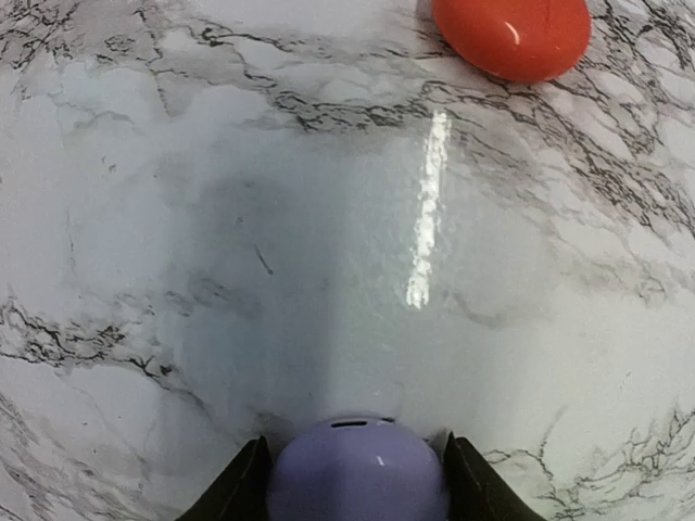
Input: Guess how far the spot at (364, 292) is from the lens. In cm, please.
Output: 9.4
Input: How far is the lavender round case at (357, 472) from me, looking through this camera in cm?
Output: 7.5
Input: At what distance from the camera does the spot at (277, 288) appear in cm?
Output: 9.4
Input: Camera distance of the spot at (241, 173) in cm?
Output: 9.3
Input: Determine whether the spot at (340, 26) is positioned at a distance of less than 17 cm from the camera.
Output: yep
